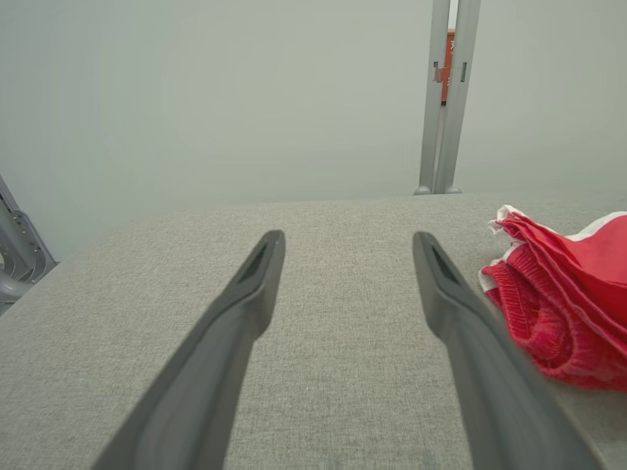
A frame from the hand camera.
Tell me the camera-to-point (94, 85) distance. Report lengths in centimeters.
About 64.6cm
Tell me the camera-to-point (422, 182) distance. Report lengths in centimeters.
About 71.5cm
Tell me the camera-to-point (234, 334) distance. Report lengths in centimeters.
About 7.1cm
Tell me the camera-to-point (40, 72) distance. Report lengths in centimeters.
About 63.6cm
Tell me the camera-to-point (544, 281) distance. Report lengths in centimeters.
About 17.8cm
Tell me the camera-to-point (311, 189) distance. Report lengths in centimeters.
About 74.3cm
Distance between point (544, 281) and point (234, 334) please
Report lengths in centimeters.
About 18.7cm
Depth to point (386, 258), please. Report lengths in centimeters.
About 29.7cm
